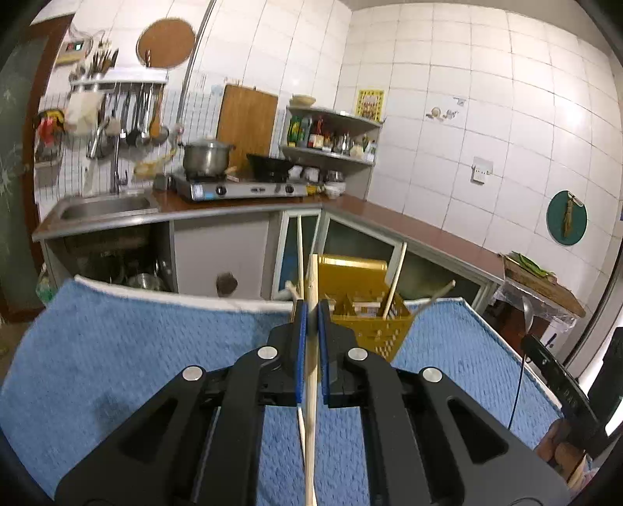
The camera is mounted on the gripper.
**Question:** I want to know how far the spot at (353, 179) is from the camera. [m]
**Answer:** Around 1.93 meters.

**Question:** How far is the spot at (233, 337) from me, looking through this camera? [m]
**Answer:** Around 0.36 meters.

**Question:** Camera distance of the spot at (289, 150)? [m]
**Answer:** Around 1.78 meters.

